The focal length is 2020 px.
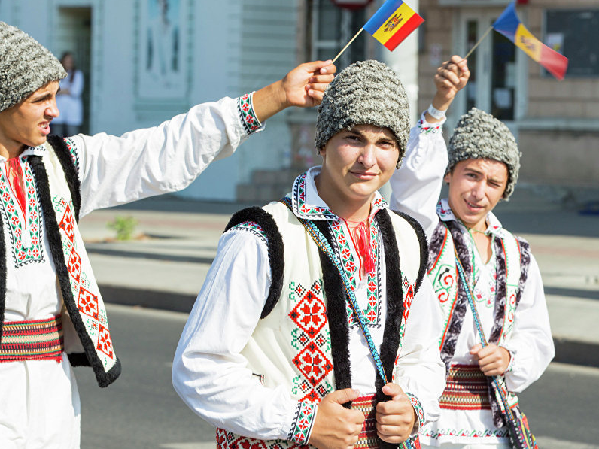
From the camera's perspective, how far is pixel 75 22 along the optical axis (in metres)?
43.8

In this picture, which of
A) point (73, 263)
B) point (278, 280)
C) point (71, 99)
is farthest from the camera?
point (71, 99)

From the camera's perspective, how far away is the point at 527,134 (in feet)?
113

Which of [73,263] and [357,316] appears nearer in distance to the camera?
[357,316]

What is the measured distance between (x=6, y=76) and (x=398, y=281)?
1.52m

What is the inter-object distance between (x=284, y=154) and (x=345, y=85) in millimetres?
33718

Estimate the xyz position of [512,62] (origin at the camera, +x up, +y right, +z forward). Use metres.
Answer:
(2.81, 3.69, 35.00)

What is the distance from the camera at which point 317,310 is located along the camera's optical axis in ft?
15.3

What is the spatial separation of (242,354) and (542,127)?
97.5 ft

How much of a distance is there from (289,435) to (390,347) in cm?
40

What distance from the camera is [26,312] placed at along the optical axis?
5753 mm

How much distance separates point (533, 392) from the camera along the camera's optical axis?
13450 mm

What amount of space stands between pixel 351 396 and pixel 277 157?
33919mm

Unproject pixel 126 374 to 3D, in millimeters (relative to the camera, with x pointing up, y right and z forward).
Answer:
(-1028, -1185, 13801)

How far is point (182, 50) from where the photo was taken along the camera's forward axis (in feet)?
127

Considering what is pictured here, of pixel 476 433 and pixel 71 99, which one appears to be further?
pixel 71 99

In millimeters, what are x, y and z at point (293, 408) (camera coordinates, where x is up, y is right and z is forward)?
(-411, -13, 4521)

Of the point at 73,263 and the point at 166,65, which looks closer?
the point at 73,263

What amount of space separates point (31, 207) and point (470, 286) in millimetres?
1513

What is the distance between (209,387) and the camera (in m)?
4.53

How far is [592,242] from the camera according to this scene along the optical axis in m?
25.7

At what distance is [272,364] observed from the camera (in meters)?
4.66

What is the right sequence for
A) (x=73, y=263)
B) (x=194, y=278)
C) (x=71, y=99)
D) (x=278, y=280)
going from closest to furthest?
(x=278, y=280), (x=73, y=263), (x=194, y=278), (x=71, y=99)
